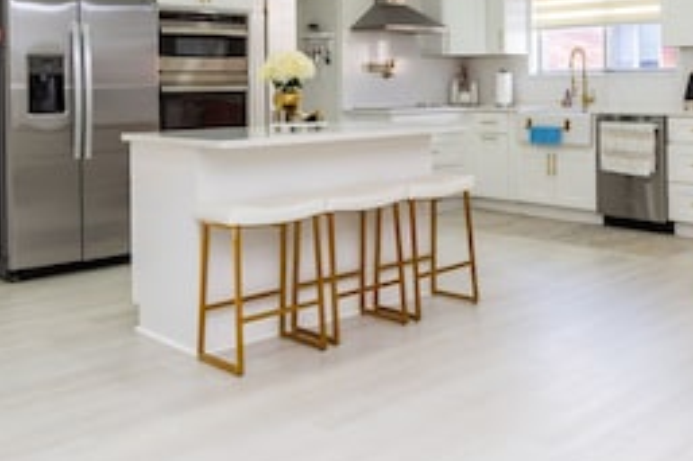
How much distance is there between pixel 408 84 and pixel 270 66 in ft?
12.4

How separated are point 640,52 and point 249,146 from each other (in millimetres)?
4595

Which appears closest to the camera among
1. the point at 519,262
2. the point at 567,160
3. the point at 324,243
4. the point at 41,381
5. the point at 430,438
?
the point at 430,438

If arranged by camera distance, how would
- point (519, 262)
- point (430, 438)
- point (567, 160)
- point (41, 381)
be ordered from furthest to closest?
1. point (567, 160)
2. point (519, 262)
3. point (41, 381)
4. point (430, 438)

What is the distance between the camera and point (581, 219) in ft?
22.4

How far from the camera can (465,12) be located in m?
7.70

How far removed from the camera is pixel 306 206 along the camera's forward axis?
11.8ft

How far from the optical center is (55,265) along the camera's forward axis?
551cm

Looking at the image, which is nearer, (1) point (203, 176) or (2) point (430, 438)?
(2) point (430, 438)

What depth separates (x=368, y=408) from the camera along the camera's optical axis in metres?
3.15

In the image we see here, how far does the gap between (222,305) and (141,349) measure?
406 millimetres

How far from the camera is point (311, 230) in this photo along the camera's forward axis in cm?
428

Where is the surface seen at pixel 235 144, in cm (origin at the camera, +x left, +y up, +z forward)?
(43, 35, 350)

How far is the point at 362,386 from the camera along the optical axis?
3368 mm

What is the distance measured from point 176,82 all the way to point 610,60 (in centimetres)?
369

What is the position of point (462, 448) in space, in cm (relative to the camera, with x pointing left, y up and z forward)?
(-37, -66, 277)

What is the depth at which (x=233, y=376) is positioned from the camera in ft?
11.7

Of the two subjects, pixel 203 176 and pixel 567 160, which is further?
pixel 567 160

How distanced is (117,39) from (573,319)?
10.7ft

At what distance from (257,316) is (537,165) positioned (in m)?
3.91

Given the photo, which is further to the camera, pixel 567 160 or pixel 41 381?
pixel 567 160

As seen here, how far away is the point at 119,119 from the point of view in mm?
5552

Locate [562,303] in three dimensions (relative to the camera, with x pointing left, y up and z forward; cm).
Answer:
(-111, -36, 439)
